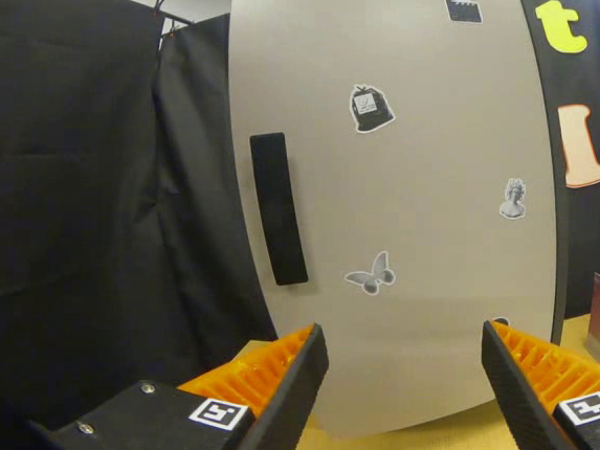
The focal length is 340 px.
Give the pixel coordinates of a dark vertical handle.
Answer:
(280,207)

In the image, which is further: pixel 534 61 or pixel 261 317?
pixel 261 317

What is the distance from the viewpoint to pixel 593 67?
75.1cm

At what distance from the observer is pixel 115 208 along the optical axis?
3.083 feet

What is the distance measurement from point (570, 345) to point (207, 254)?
104.4 cm

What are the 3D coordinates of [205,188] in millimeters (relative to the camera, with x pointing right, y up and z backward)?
(-308, 121, -1074)

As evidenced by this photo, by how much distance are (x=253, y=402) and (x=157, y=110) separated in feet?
4.11

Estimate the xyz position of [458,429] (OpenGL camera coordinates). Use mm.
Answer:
(246, -459, -490)

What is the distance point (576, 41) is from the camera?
75.6 cm

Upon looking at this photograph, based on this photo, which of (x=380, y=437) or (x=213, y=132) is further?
(x=213, y=132)

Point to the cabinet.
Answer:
(399, 161)

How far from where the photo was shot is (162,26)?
1.16 metres

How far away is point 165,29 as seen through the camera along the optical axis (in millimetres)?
1207

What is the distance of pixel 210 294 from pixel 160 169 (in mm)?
492

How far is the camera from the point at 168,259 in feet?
3.51

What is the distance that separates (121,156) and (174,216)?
28.0cm

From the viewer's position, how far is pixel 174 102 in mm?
1120

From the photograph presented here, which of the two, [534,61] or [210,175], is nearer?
[534,61]

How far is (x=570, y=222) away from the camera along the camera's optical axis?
33.72 inches
